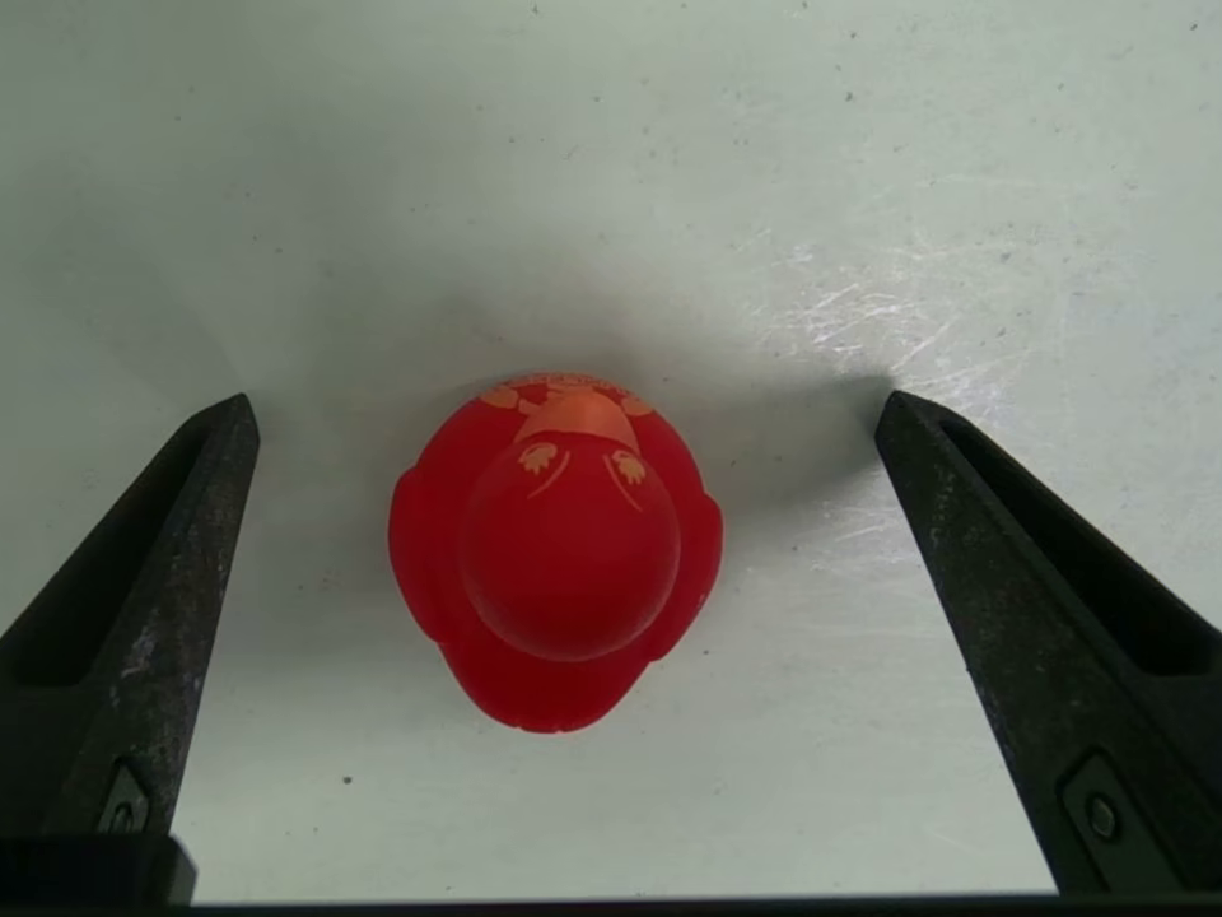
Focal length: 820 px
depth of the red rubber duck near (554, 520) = 9 cm
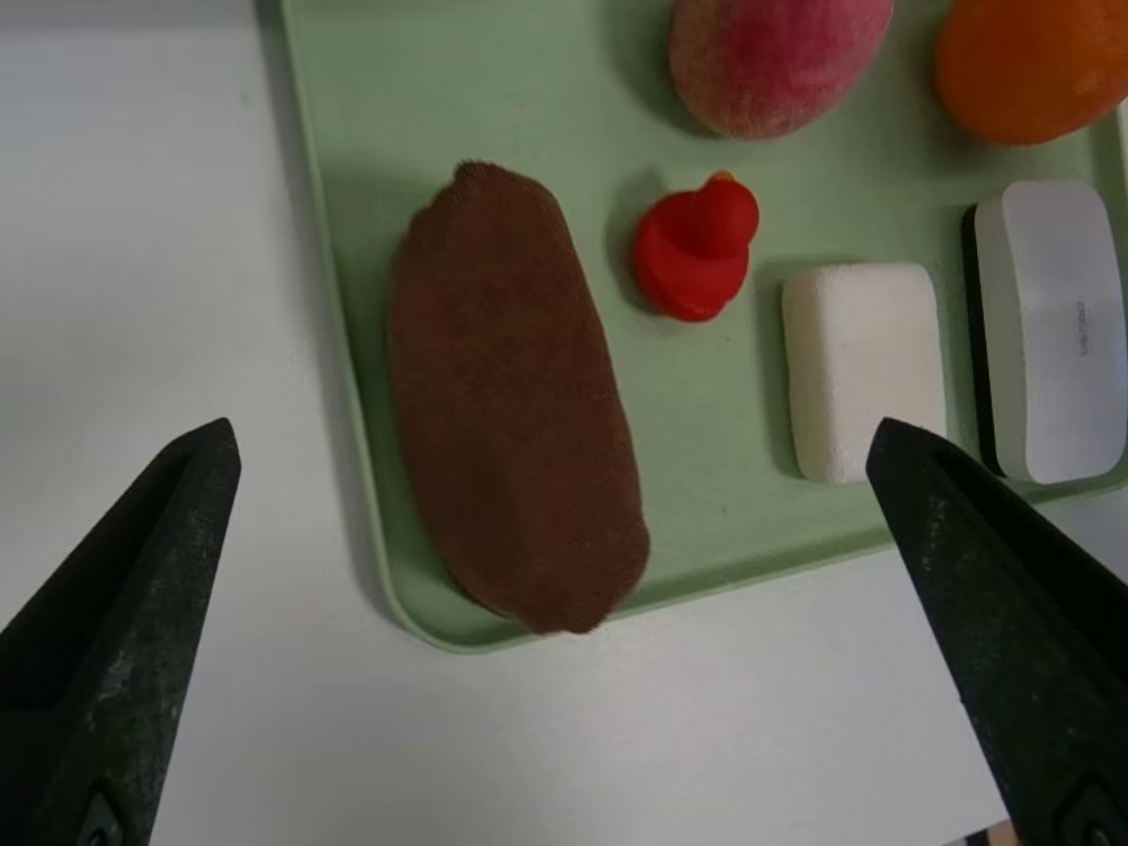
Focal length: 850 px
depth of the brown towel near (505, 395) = 25 cm
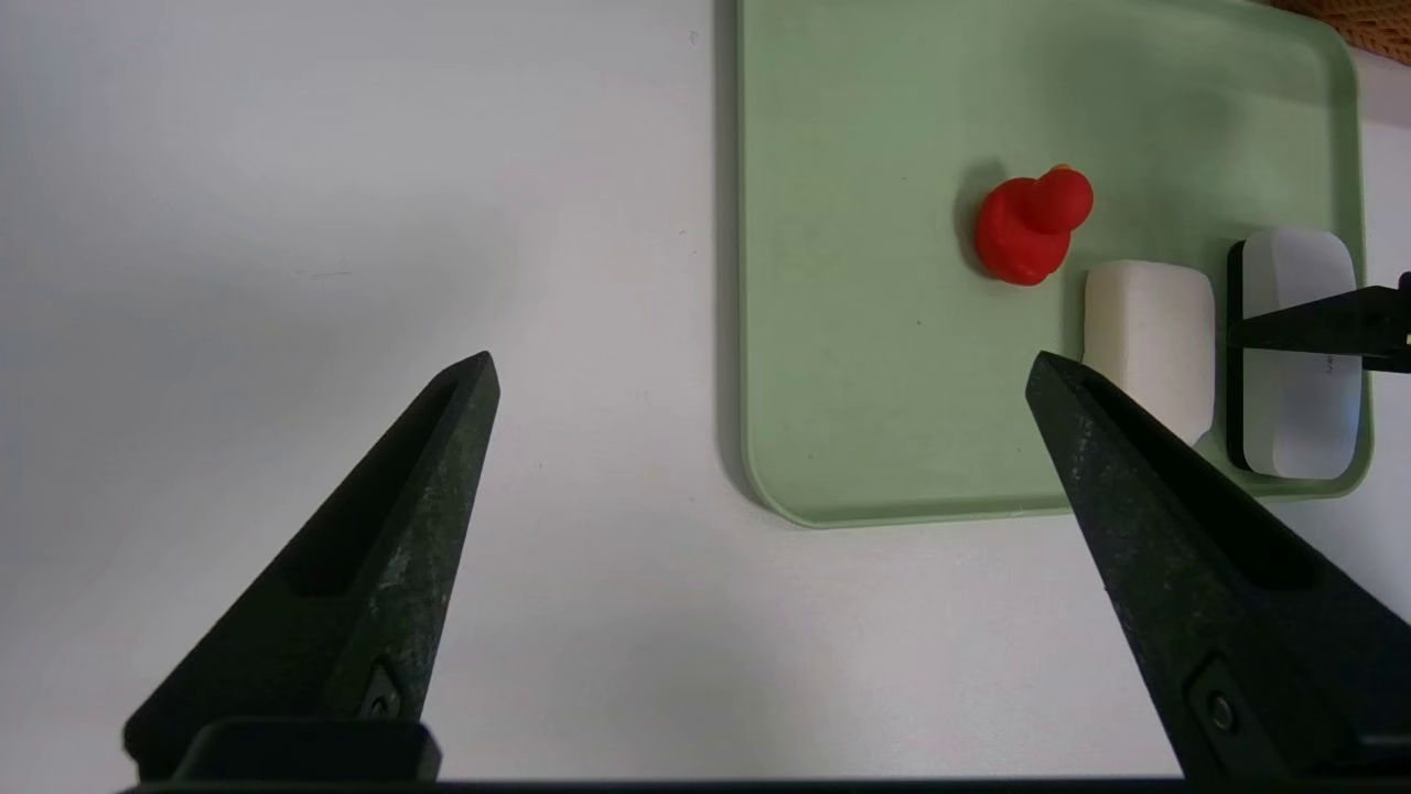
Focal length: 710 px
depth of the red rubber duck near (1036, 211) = 30 cm
